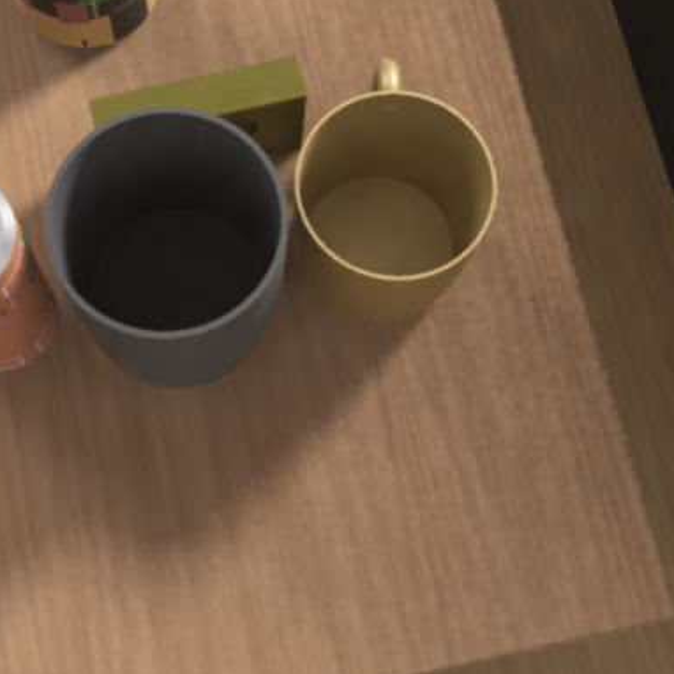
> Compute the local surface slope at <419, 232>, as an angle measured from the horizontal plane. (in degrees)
0°
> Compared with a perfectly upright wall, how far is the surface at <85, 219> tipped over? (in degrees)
2°
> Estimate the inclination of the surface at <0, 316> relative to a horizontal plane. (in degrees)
90°
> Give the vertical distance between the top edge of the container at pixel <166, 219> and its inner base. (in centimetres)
11.0 cm
